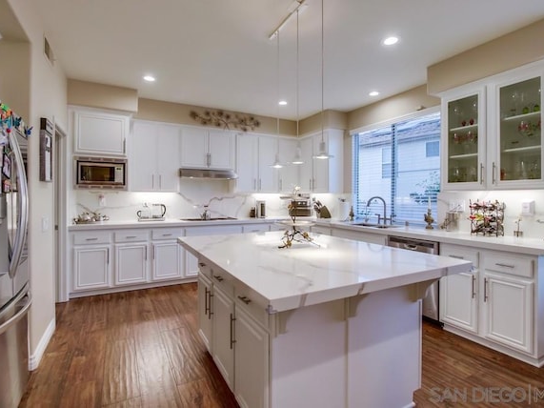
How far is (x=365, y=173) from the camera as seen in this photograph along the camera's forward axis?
16.1 ft

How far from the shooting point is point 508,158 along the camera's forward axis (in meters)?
2.77

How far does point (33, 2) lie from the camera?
2.27m

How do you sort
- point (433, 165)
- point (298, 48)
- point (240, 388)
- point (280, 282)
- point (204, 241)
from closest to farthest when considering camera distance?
point (280, 282) → point (240, 388) → point (204, 241) → point (298, 48) → point (433, 165)

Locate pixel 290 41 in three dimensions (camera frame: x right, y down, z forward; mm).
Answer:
(167, -1496, 2813)

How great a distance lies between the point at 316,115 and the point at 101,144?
3.33 meters

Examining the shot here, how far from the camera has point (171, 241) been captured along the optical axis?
4.34 m

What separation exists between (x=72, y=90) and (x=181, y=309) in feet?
9.71

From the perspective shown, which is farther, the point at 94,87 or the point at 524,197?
the point at 94,87

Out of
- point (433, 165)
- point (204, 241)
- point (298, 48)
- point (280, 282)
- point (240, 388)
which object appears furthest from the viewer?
point (433, 165)

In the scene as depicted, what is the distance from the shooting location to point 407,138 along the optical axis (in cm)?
418

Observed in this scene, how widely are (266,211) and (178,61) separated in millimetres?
3096

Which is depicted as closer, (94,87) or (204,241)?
(204,241)

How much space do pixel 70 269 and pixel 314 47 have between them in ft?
12.4

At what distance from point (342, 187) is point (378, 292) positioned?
11.8 ft

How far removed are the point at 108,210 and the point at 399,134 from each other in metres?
4.30

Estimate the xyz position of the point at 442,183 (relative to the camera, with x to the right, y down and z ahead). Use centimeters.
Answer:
(184, -22, 329)

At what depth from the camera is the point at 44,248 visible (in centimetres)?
255

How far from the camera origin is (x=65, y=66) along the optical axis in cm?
336

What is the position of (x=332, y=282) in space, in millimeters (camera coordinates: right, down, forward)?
(265, 347, 1347)

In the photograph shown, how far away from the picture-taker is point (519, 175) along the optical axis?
2.67 metres

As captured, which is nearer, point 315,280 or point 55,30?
point 315,280

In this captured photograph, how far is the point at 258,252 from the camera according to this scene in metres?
2.04
